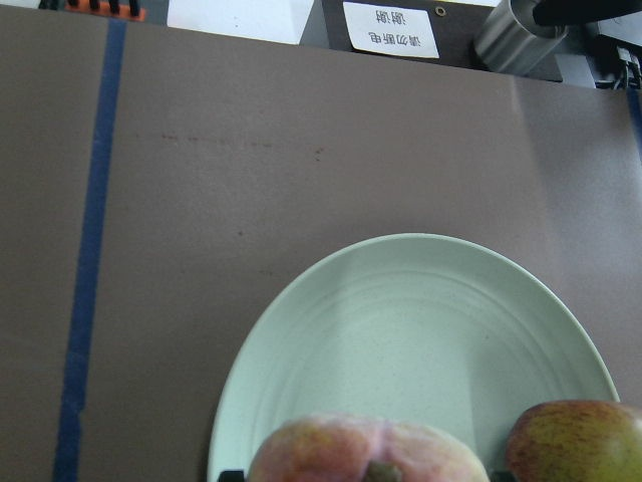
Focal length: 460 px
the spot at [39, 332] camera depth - 22.0 centimetres.
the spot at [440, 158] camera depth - 32.2 centimetres.
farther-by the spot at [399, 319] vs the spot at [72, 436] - 5.5 centimetres.
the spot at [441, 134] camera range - 32.9 centimetres.
